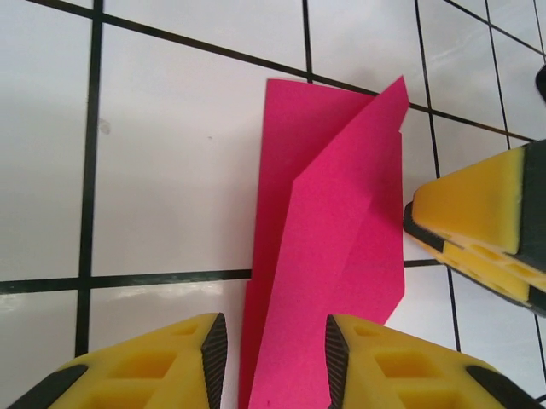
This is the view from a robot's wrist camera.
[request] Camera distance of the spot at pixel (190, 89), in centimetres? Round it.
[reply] roughly 14 cm
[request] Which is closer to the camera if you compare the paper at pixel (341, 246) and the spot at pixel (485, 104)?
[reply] the paper at pixel (341, 246)
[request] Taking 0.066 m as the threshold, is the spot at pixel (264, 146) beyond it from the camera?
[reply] yep
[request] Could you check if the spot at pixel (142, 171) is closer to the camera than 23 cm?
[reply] yep
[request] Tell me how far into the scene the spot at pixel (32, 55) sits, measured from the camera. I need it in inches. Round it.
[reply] roughly 5 in
